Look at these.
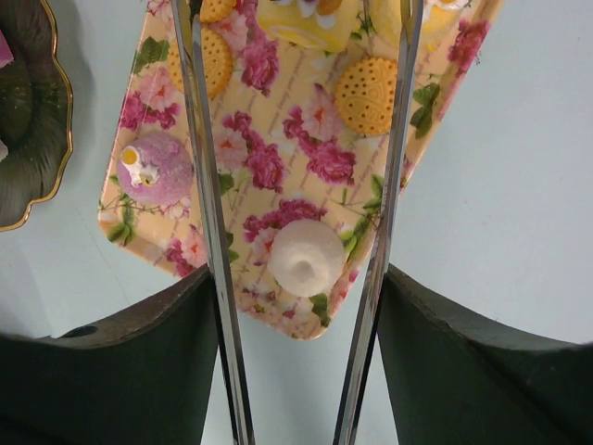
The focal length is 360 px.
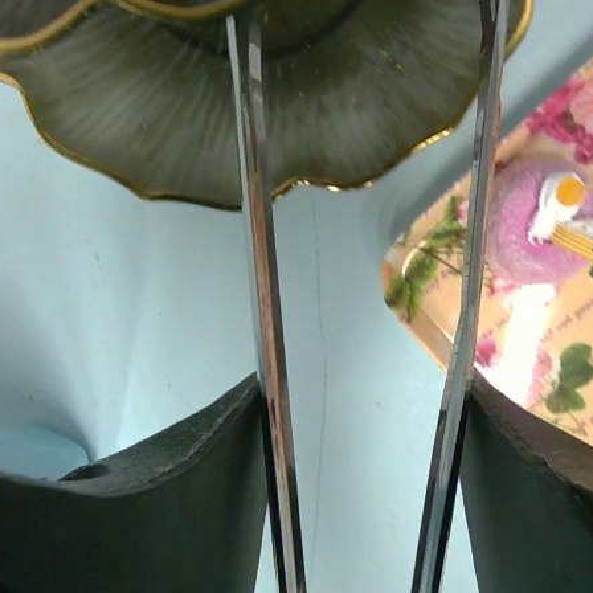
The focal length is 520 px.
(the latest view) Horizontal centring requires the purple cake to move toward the left.
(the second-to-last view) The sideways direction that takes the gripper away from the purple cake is right.
